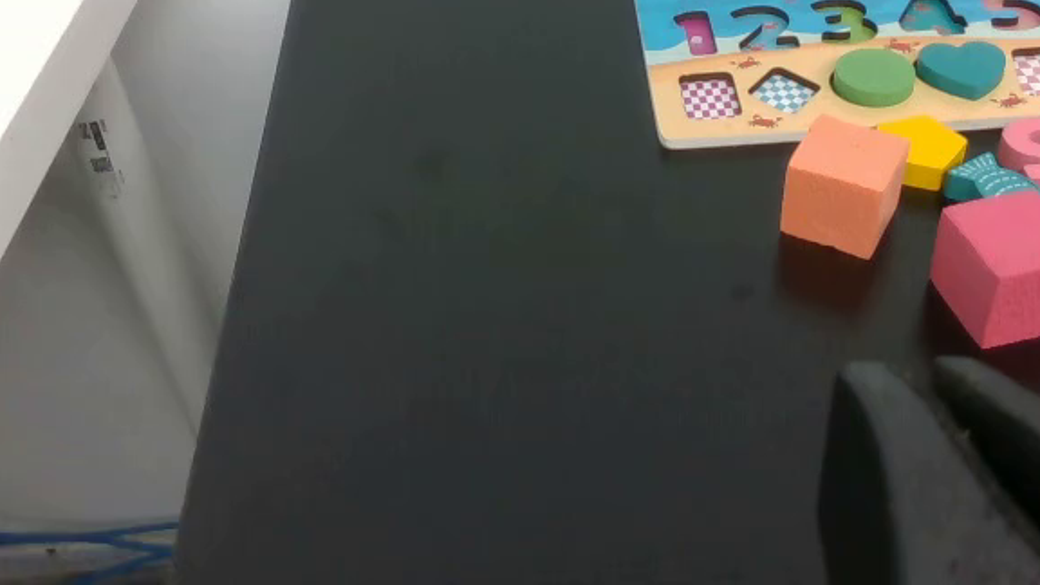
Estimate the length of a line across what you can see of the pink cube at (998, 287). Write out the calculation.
Real size ≈ 5.4 cm
Opposite edges: (998, 195), (998, 347)
Size in pixels = 347 − 195 = 152 px
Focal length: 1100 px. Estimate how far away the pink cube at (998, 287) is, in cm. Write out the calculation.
Distance from the camera = focal length × real size ÷ size in pixels = 1100 × 5.4 ÷ 152 = 39.1 cm
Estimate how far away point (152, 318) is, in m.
0.78
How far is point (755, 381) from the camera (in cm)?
37.0
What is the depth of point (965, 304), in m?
0.38
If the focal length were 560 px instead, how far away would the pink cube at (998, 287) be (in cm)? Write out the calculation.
Distance from the camera = focal length × real size ÷ size in pixels = 560 × 5.4 ÷ 152 = 19.9 cm
